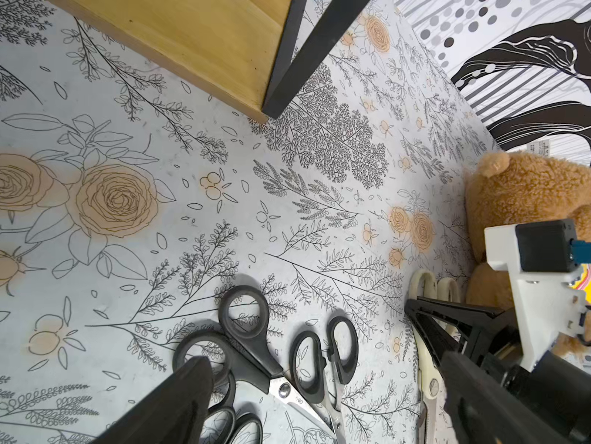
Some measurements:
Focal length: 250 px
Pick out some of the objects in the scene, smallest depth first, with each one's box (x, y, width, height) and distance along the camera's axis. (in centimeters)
black-handled scissors: [173, 285, 161, 151], 17.0 cm
wooden shelf: [50, 0, 240, 122], 17.6 cm

